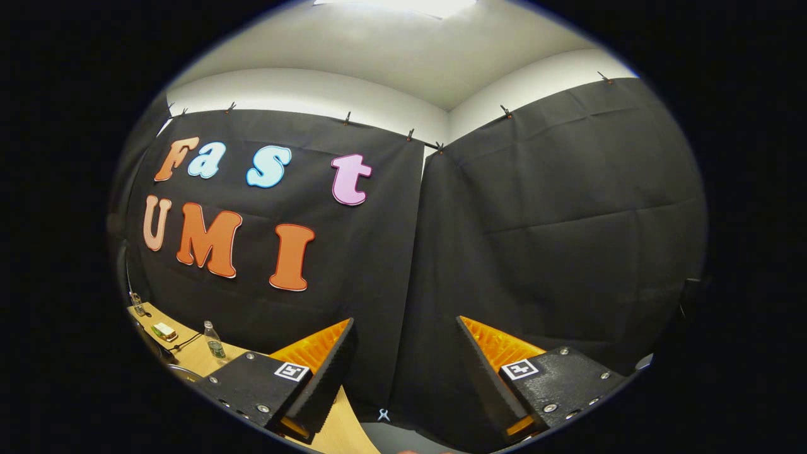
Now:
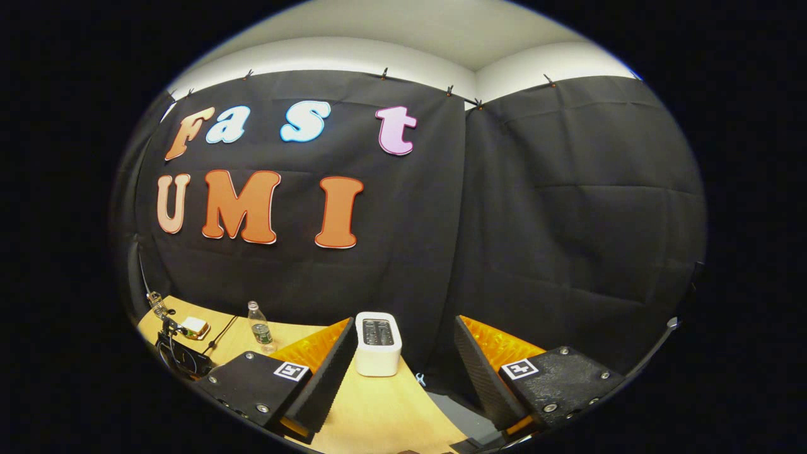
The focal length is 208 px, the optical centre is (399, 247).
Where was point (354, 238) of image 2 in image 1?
[305, 282]
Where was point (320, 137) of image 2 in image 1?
[279, 184]
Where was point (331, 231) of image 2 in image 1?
[284, 274]
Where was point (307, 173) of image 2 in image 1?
[265, 218]
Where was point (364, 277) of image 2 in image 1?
[314, 321]
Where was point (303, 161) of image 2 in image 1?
[263, 206]
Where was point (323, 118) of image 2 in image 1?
[283, 165]
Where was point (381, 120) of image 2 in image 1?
[336, 169]
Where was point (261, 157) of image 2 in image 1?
[228, 197]
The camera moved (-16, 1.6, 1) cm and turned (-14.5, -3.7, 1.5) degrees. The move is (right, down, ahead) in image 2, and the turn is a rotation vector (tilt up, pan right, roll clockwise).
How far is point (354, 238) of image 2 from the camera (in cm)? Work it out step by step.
Match in image 1: (305, 282)
Lens distortion: too large to triangulate
Depth by eye ≈ 82.0 cm
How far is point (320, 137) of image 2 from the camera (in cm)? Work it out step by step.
Match in image 1: (279, 184)
Lens distortion: too large to triangulate
Depth by eye ≈ 66.0 cm
